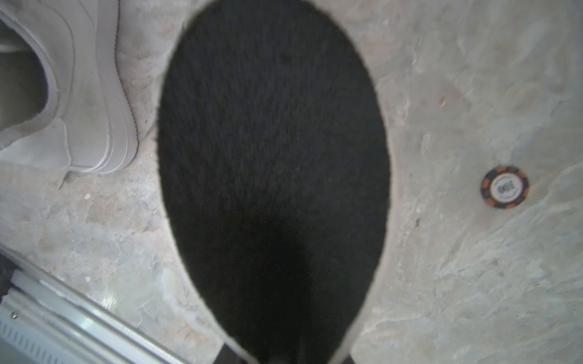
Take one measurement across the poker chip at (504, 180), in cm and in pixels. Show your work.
Real span ≈ 4.2 cm
Edges: (504, 165), (504, 208)
Apparent span = 208 - 165 = 43 px
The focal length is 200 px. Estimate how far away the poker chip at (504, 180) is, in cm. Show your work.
Depth = focal length · real span / apparent span = 200 · 4.2 / 43 = 19.5 cm
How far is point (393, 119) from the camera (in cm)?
22.2
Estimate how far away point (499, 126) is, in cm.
20.8
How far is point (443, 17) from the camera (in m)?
0.209
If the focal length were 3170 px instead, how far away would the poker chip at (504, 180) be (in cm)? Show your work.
Depth = focal length · real span / apparent span = 3170 · 4.2 / 43 = 309.6 cm
